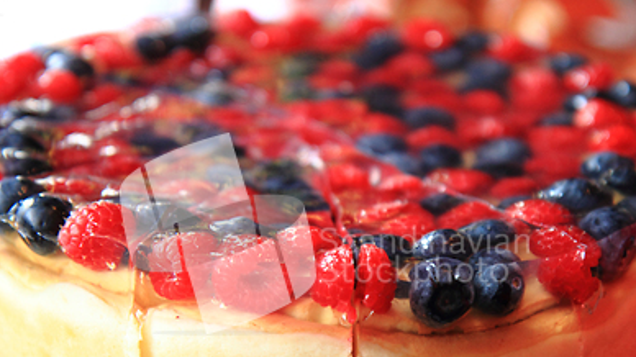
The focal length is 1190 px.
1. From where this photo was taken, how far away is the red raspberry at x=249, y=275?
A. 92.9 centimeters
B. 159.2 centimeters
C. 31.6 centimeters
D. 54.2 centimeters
C
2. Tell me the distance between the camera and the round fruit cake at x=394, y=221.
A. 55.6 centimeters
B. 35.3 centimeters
B
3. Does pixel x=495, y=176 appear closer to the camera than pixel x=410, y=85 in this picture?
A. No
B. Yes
B
